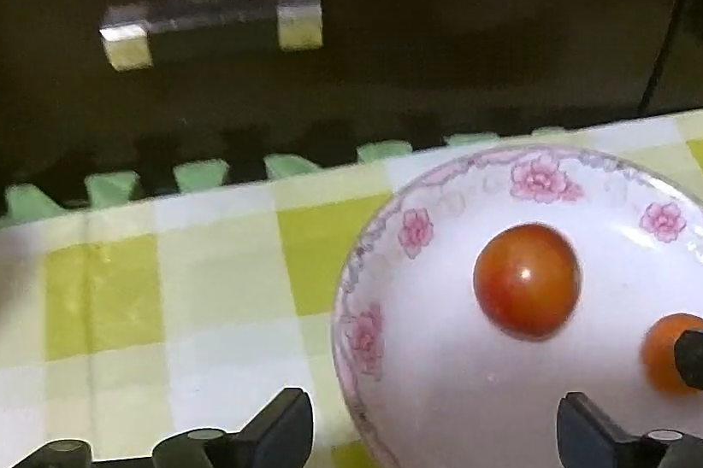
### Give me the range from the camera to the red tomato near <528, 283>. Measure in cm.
approximately 24 cm

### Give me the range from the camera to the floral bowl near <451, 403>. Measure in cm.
approximately 23 cm

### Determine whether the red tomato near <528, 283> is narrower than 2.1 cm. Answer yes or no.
no

